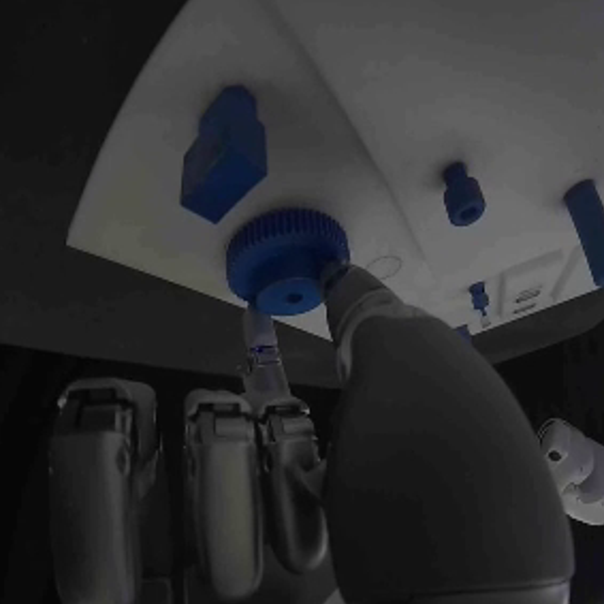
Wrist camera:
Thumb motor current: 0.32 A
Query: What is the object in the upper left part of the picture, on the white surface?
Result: It is a blue rectangular block with a narrower section at its far end.
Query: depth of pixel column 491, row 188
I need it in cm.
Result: 9.7 centimeters.
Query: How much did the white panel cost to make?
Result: The photo can't show what the panel cost, so I can't tell.
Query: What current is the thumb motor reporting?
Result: The thumb motor is reporting 0.32 A.
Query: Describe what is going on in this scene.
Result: A dark robotic hand is holding a blue gear between its fingers, next to a white board. Several other blue parts, including a rectangular block and some smaller pegs, are on the board, and the surroundings are dark.
